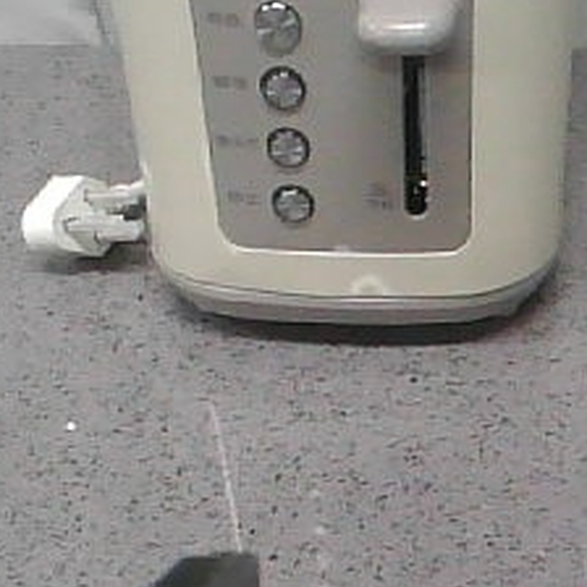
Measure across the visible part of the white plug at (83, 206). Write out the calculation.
True size ~ 3.0 cm
Endpoints: (83, 176), (83, 255)
Apparent size = 255 - 176 = 79 px
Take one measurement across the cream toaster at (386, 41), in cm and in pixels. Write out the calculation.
True size ~ 14.0 cm
Endpoints: (121, 41), (569, 41)
Apparent size = 569 - 121 = 448 px
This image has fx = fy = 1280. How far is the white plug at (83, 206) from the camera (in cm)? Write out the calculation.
Depth = focal length * true size / apparent size = 1280 * 3.0 / 79 = 48.6 cm
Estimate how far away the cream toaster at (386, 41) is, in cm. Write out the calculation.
Depth = focal length * true size / apparent size = 1280 * 14.0 / 448 = 40.0 cm
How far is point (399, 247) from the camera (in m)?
0.434
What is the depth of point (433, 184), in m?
0.419
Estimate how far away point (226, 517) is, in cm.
39.9
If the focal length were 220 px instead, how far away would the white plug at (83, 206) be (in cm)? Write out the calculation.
Depth = focal length * true size / apparent size = 220 * 3.0 / 79 = 8.4 cm
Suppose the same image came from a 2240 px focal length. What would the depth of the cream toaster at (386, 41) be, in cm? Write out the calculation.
Depth = focal length * true size / apparent size = 2240 * 14.0 / 448 = 70.0 cm
